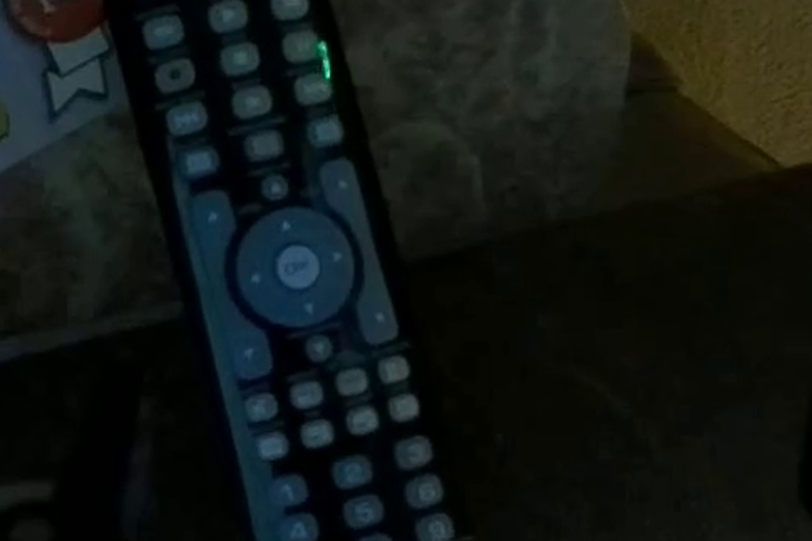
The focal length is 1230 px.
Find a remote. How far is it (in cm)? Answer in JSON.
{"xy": [251, 131], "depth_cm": 26.0}
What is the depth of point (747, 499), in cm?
30.7
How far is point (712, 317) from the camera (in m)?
0.34
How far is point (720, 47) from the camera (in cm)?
105.2
